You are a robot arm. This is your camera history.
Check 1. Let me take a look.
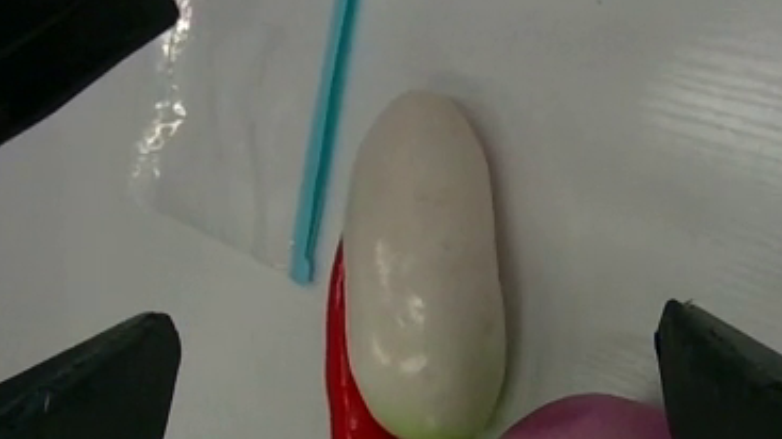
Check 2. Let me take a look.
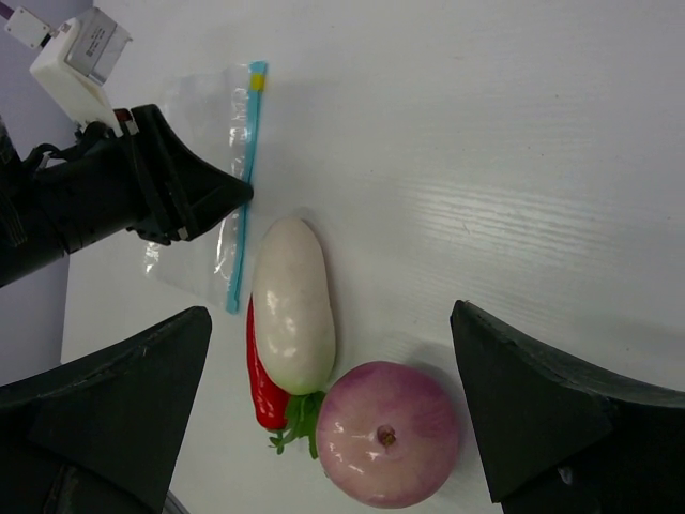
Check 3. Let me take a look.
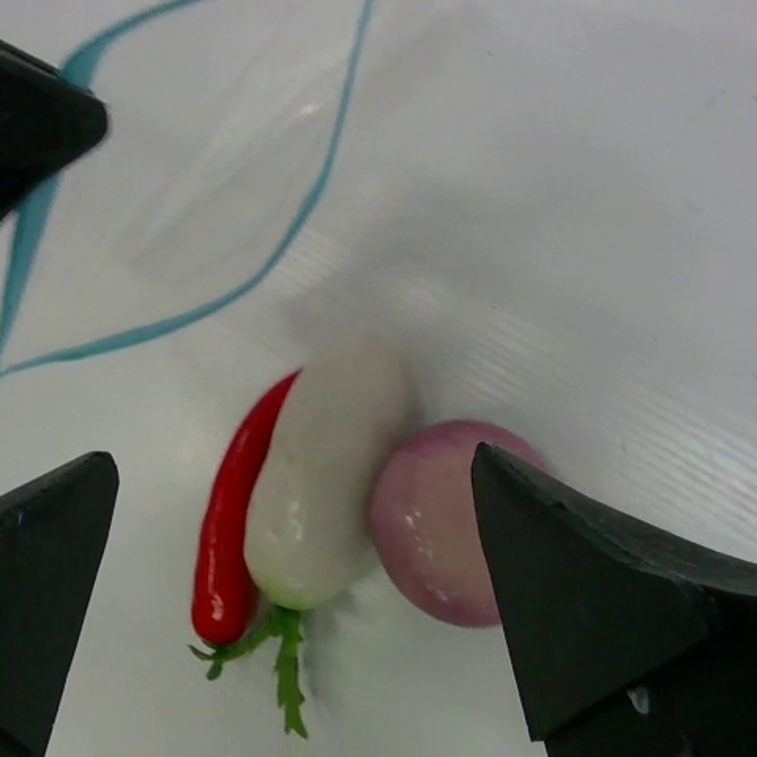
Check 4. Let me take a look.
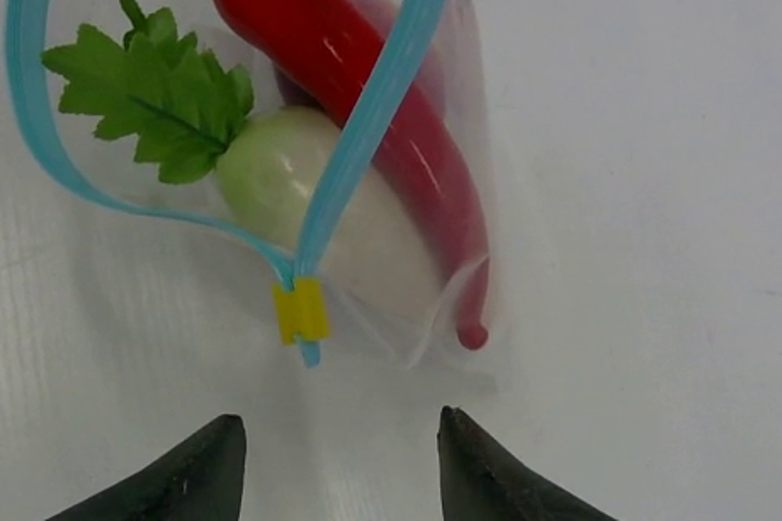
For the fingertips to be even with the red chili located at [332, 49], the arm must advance 0.120m.
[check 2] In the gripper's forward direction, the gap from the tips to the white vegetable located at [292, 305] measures 0.077m.
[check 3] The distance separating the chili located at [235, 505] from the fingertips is 0.165m.
